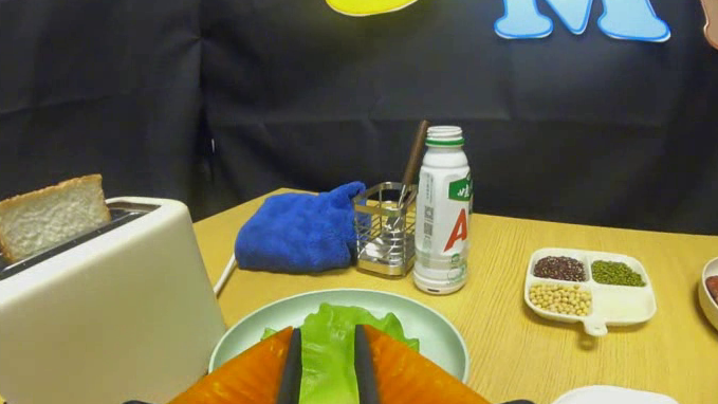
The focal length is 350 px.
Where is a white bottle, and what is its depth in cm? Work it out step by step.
Pixel: (442, 213)
Edge pixels: (415, 208), (471, 211)
Span in pixels = sqrt((471 - 415)^2 + (211 - 208)^2) = 56 px
True span: about 6.0 cm
Depth = focal length * true span / span in pixels = 350 * 6.0 / 56 = 37.5 cm
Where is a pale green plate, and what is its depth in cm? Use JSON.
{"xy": [440, 329], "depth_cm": 26.9}
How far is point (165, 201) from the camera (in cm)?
26.7
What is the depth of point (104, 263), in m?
0.168
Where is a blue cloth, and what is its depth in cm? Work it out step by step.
Pixel: (298, 232)
Edge pixels: (235, 244), (352, 225)
Span in pixels = sqrt((352 - 235)^2 + (244 - 225)^2) = 119 px
True span: about 16.1 cm
Depth = focal length * true span / span in pixels = 350 * 16.1 / 119 = 47.4 cm
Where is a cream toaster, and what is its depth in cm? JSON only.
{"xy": [90, 318], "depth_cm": 15.2}
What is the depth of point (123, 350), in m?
0.170
